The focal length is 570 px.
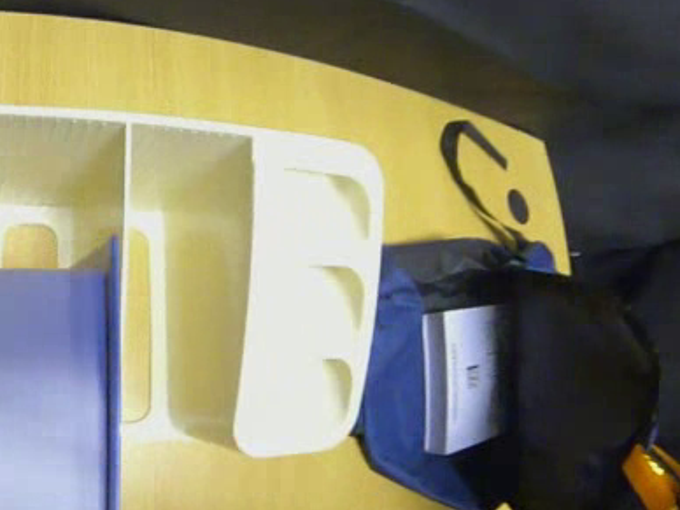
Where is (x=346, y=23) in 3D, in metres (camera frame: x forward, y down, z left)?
(0.558, -0.268, -0.035)

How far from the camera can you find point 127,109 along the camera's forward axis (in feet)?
1.567

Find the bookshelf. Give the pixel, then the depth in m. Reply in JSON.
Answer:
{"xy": [95, 276], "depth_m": 0.109}

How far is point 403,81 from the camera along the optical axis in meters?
0.710

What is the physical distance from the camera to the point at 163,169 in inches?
14.04

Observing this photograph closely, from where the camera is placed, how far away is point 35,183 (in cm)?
34.5

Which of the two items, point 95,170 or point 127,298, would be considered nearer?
point 95,170

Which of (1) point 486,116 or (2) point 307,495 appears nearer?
(2) point 307,495

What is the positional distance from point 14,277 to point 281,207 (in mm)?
256

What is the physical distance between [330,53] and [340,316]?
38.6 cm

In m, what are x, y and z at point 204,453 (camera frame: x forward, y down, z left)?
(0.457, 0.197, 0.109)

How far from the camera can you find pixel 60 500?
9.8cm

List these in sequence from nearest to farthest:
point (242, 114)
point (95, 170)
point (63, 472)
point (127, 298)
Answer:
point (63, 472), point (95, 170), point (127, 298), point (242, 114)

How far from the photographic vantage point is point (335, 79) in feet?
2.140

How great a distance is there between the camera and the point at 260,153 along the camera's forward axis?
33.7 cm

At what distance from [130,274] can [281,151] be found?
188 millimetres

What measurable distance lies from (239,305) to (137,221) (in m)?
0.156

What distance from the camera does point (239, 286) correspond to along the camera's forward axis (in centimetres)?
35.0
